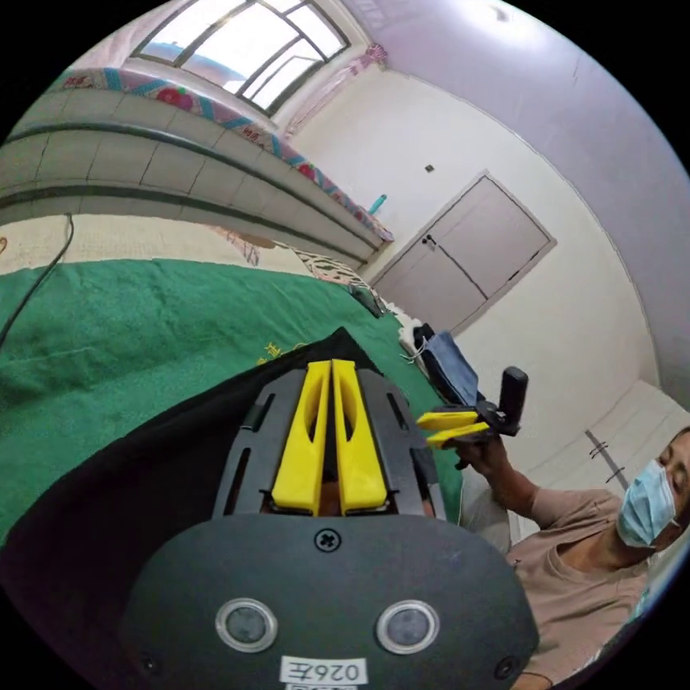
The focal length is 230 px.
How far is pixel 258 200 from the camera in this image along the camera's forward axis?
3.131ft

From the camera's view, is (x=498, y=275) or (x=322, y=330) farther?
(x=498, y=275)

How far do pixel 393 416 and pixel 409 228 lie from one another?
2.689 metres

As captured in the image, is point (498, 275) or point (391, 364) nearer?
point (391, 364)

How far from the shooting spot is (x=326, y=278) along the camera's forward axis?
82.3 centimetres

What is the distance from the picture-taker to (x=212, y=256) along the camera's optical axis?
0.410m

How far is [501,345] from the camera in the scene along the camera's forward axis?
2.179 metres

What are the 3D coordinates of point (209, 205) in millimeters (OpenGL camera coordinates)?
(-574, 620, -778)

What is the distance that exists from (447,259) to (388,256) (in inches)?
26.14

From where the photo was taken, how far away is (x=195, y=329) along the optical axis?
267mm

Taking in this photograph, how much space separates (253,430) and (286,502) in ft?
0.103

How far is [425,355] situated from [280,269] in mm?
626

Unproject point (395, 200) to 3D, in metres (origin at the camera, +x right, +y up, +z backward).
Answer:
(0.576, 1.645, -2.277)

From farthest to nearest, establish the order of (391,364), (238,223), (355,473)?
1. (238,223)
2. (391,364)
3. (355,473)

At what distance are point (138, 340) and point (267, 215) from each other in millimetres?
1132

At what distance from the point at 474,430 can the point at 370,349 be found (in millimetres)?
377

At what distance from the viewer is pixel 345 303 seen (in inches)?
28.89

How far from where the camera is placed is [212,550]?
0.035 metres

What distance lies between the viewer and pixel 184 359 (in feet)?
0.771

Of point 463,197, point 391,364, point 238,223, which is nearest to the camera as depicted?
point 391,364

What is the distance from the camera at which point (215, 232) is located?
49.8cm

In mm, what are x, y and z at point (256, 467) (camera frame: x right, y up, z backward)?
(-29, -40, -64)

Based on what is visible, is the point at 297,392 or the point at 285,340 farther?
the point at 285,340
